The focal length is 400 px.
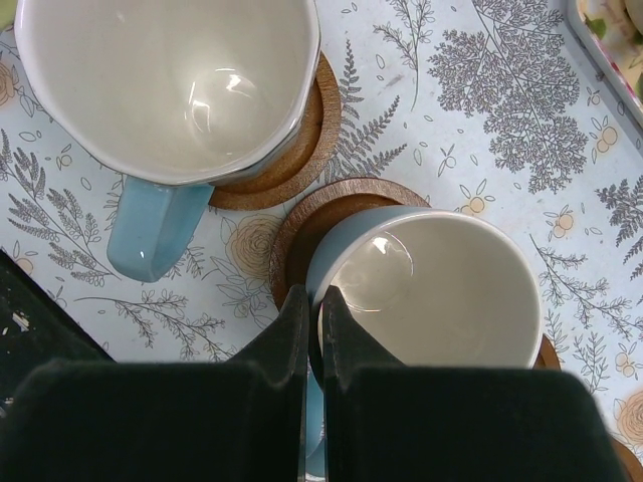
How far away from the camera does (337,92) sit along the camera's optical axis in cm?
22.1

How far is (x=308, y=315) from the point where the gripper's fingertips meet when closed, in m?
0.038

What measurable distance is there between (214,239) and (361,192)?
0.091m

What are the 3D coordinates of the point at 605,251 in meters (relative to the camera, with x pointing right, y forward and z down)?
(0.186, 0.256, 0.004)

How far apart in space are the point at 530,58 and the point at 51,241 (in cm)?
30.5

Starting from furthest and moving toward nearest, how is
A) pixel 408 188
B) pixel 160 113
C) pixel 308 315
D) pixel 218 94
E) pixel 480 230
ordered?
pixel 408 188
pixel 218 94
pixel 160 113
pixel 480 230
pixel 308 315

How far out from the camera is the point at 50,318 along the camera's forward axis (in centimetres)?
23.5

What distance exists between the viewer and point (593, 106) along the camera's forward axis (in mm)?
244

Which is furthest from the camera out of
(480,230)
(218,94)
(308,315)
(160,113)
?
(218,94)

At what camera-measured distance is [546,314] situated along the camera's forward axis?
25.8 centimetres

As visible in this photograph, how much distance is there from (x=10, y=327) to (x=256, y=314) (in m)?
0.148

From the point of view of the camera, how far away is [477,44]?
0.766 ft

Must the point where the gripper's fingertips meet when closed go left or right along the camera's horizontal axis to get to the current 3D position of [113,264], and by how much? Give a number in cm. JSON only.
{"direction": "left", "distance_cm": 6.7}

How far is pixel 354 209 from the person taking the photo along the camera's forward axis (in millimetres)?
232

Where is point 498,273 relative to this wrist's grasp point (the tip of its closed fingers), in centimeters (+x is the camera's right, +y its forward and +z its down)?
(7.2, 0.8, -0.8)

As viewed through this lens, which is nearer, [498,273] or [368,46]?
[498,273]

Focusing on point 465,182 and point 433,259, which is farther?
point 465,182

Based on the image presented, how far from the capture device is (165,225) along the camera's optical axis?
12.9cm

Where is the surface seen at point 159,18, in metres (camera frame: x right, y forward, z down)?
(-0.063, 0.151, -0.087)

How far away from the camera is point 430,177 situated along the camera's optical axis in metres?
0.241

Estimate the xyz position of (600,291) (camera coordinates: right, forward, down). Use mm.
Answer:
(185, 259, 31)

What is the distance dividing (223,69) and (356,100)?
0.077m

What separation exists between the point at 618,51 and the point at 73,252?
1.141 ft

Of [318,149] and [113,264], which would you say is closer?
[113,264]

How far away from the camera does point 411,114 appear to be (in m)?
0.235

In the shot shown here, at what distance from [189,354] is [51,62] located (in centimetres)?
17.7

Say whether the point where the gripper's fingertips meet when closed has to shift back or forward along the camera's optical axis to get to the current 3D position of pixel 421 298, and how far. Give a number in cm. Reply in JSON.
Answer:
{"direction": "forward", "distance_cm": 5.6}
